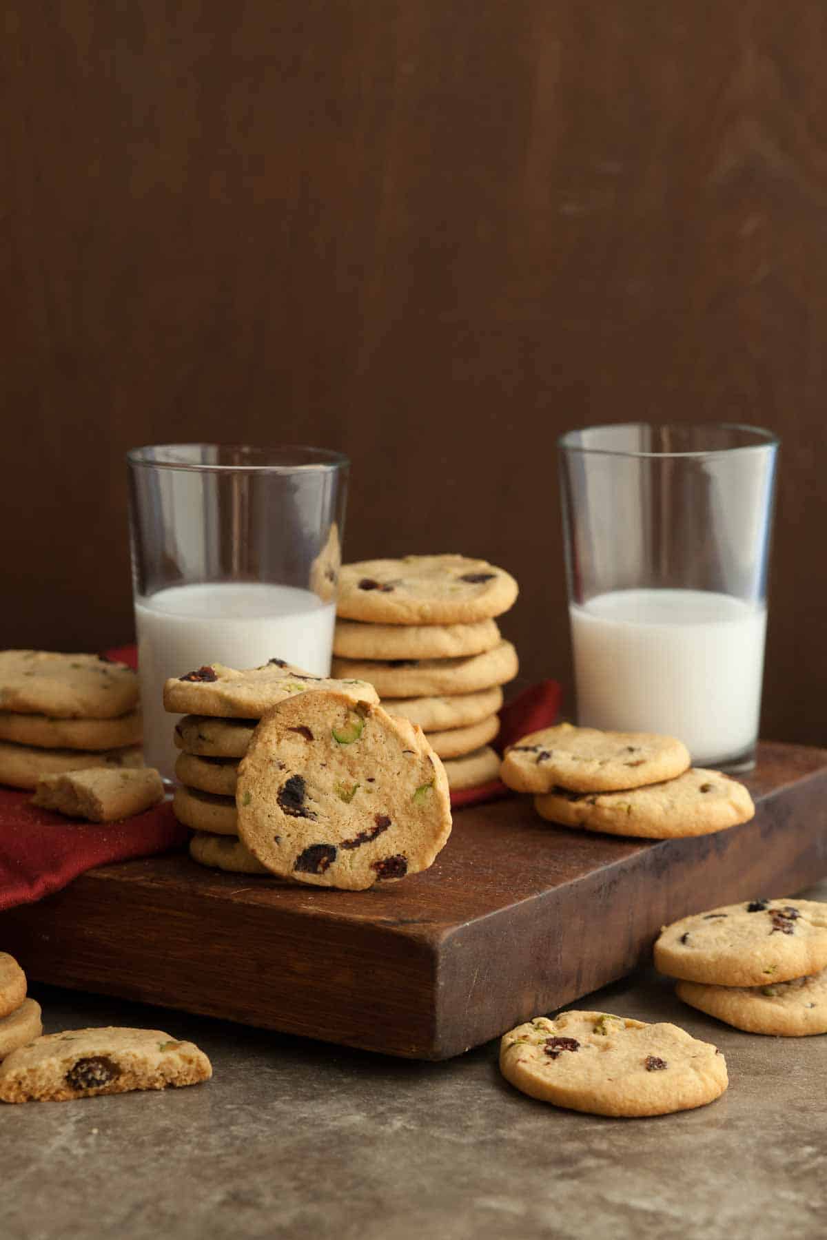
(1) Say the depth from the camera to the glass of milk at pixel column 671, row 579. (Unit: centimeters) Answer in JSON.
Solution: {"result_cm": 87.3}
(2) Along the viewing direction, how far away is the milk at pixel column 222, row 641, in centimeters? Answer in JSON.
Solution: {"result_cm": 80.4}
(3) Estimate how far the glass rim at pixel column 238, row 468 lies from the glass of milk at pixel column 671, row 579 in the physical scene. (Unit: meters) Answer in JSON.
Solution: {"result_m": 0.169}
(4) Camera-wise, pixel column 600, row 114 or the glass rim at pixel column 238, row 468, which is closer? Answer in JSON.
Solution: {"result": "glass rim at pixel column 238, row 468"}
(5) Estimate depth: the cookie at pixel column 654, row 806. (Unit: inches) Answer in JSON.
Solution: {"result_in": 31.1}
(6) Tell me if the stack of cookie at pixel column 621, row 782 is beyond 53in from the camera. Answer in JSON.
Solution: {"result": false}
